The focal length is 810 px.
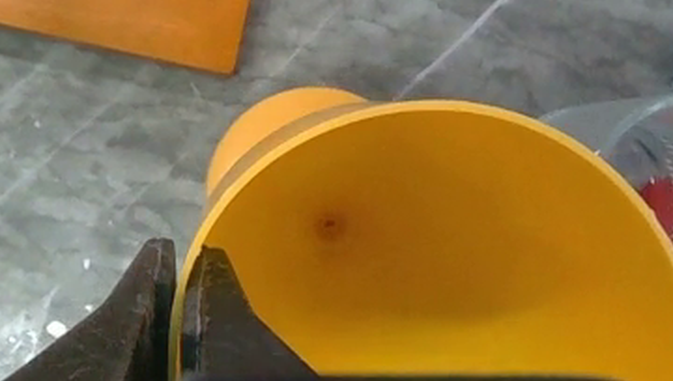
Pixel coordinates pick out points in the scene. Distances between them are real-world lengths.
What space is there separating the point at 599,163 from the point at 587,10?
230 mm

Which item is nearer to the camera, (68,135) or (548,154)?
(548,154)

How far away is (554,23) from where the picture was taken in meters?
0.339

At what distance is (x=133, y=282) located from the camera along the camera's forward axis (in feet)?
0.395

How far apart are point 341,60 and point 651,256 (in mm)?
207

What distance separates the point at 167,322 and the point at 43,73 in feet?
0.731

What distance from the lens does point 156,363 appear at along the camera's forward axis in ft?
0.292

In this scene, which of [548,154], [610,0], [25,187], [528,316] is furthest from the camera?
[610,0]

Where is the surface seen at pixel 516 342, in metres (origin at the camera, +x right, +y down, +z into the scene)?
(0.034, 0.029, 0.164)

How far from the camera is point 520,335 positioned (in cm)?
16.3

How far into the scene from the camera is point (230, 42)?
296mm

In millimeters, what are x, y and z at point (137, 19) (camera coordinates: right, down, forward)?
(-74, -63, 290)

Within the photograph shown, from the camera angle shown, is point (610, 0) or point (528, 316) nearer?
point (528, 316)

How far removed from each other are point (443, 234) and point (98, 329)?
8.5cm

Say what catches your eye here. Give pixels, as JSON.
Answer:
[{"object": "yellow wine glass", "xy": [460, 230]}]

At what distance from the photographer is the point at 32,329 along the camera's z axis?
0.308 metres

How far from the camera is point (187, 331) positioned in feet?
0.335

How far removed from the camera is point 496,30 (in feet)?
1.098
